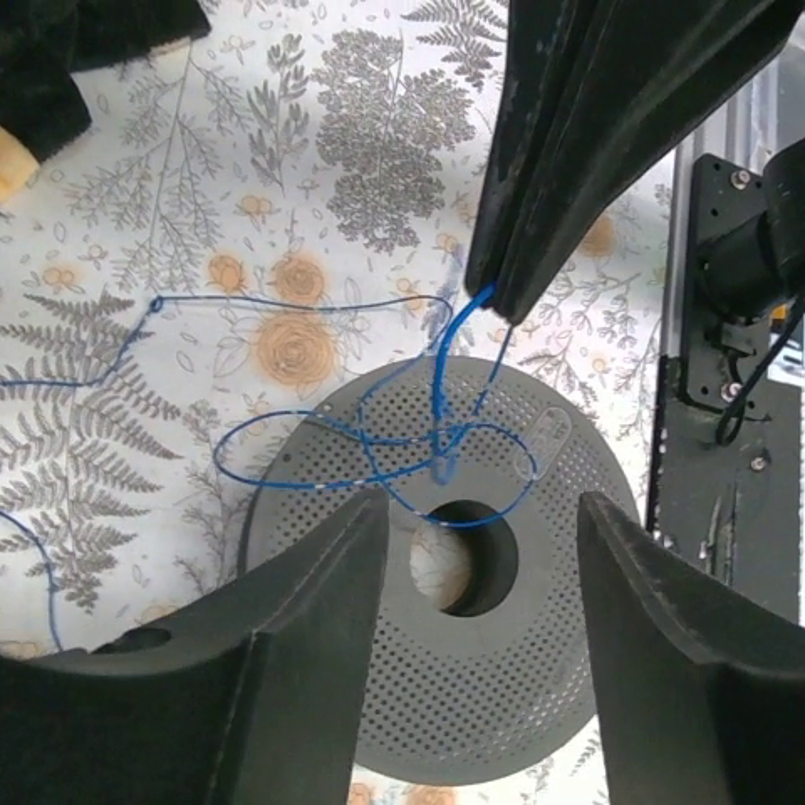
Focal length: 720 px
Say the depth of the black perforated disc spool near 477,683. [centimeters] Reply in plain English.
I'd say 33.1 centimeters.
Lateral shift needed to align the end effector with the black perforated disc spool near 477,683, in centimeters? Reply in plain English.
0.5 centimeters left.
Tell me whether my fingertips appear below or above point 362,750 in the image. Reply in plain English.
In the image, the fingertips are above point 362,750.
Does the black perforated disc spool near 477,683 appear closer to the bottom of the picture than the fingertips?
Yes.
